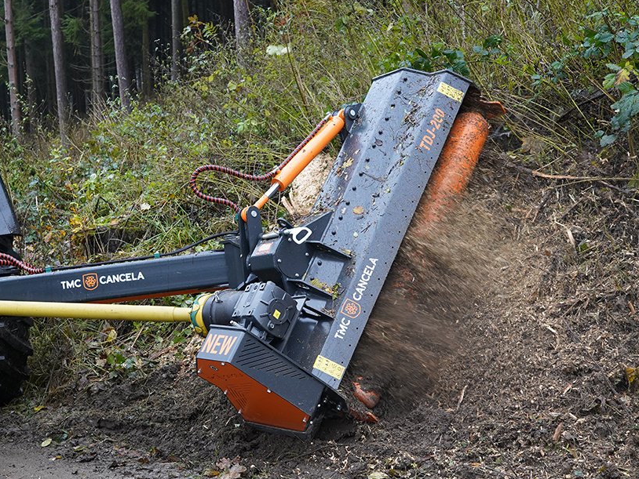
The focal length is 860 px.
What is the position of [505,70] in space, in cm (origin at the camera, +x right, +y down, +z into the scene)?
(126, -114, 595)

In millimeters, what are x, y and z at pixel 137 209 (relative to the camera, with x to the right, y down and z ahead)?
(-1582, -260, 7404)

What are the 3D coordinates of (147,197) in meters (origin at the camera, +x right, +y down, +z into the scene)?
(-1.49, -0.36, 7.36)

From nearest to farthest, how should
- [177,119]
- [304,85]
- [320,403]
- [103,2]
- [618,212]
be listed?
[320,403] → [618,212] → [304,85] → [177,119] → [103,2]

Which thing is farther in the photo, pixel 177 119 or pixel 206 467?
pixel 177 119

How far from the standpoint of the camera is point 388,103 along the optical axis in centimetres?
493

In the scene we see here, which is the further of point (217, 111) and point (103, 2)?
point (103, 2)

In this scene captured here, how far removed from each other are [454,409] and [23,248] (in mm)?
5389

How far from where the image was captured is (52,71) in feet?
88.6

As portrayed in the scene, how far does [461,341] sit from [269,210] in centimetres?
241

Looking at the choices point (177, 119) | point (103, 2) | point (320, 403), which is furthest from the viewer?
point (103, 2)

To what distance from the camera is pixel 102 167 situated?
926cm

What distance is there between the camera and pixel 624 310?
173 inches

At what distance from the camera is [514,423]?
157 inches

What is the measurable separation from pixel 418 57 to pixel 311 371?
8.98 feet

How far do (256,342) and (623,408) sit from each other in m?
1.67

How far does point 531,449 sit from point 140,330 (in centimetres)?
337

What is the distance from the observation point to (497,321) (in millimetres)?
4538

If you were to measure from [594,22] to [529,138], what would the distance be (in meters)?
0.79

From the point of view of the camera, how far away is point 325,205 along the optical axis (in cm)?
469

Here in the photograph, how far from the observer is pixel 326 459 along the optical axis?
4063 millimetres

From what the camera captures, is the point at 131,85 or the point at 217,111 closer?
the point at 217,111

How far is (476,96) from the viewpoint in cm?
516
